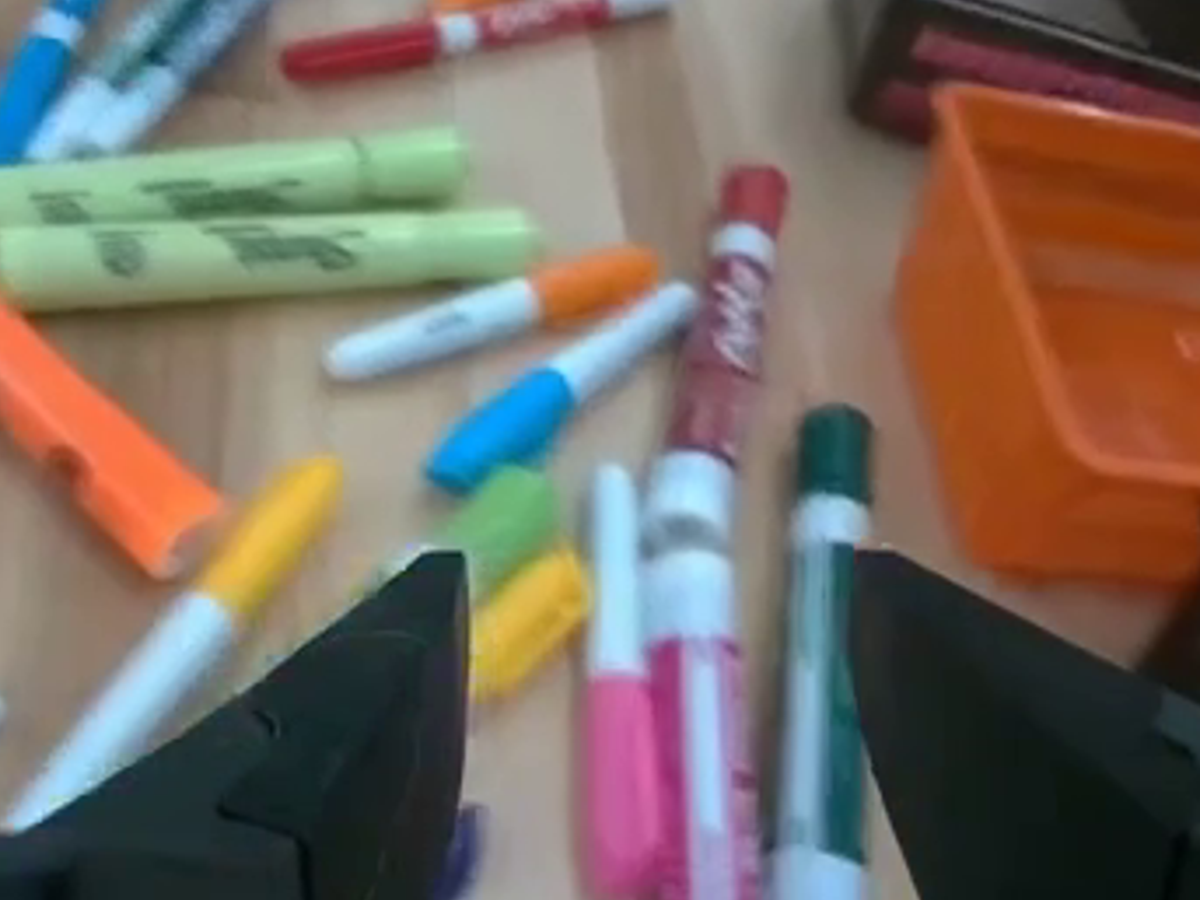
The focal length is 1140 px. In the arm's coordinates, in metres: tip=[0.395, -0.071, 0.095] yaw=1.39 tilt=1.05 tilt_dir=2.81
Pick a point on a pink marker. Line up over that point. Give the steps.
Pink marker: pixel (620, 842)
Where the gripper would land: (447, 887)
Offset right in the picture ≈ 0.028 m
Offset up in the picture ≈ 0.007 m
Picture right, in the arm's axes = (cos(yaw), sin(yaw)) = (cos(1.39), sin(1.39)) = (0.180, 0.984)
Picture up, in the arm's axes = (-sin(yaw), cos(yaw)) = (-0.984, 0.180)
Move = offset right × picture right + offset up × picture up = 0.028 × (0.180, 0.984) + 0.007 × (-0.984, 0.180) = (-0.002, 0.029) m
New position = tip + move = (0.395, -0.071) + (-0.002, 0.029) = (0.393, -0.042) m
Length of the move = √((-0.002)² + 0.029²) = 0.029 m
Lined up already (within 0.02 m)? 0.029 ≥ 0.02, so no
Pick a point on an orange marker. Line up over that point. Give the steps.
Orange marker: pixel (138, 492)
Where the gripper would land: (447, 887)
Offset right in the picture ≈ -0.063 m
Offset up in the picture ≈ 0.061 m
Picture right, in the arm's axes = (cos(yaw), sin(yaw)) = (cos(1.39), sin(1.39)) = (0.180, 0.984)
Picture up, in the arm's axes = (-sin(yaw), cos(yaw)) = (-0.984, 0.180)
Move = offset right × picture right + offset up × picture up = -0.063 × (0.180, 0.984) + 0.061 × (-0.984, 0.180) = (-0.071, -0.051) m
New position = tip + move = (0.395, -0.071) + (-0.071, -0.051) = (0.324, -0.122) m
Length of the move = √((-0.071)² + (-0.051)²) = 0.087 m
Lined up already (within 0.02 m)? 0.087 ≥ 0.02, so no
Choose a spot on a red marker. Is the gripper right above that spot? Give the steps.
Red marker: pixel (386, 50)
Where the gripper would land: (447, 887)
Offset right in the picture ≈ -0.032 m
Offset up in the picture ≈ 0.213 m
Picture right, in the arm's axes = (cos(yaw), sin(yaw)) = (cos(1.39), sin(1.39)) = (0.180, 0.984)
Picture up, in the arm's axes = (-sin(yaw), cos(yaw)) = (-0.984, 0.180)
Move = offset right × picture right + offset up × picture up = -0.032 × (0.180, 0.984) + 0.213 × (-0.984, 0.180) = (-0.215, 0.007) m
New position = tip + move = (0.395, -0.071) + (-0.215, 0.007) = (0.180, -0.064) m
Length of the move = √((-0.215)² + 0.007²) = 0.215 m
Lined up (within 0.02 m)? 0.215 ≥ 0.02, so no
